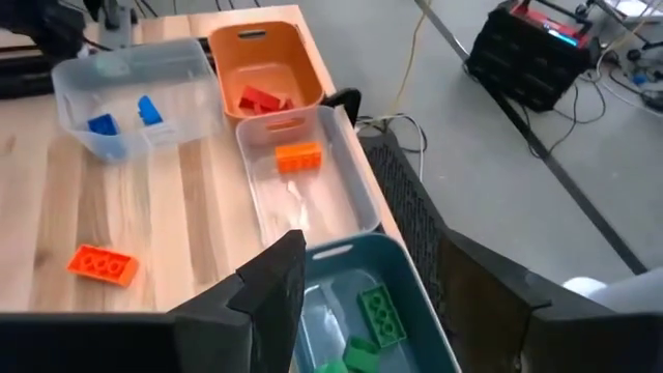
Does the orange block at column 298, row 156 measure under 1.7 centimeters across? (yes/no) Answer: No.
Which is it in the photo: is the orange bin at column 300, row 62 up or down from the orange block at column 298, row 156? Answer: Up.
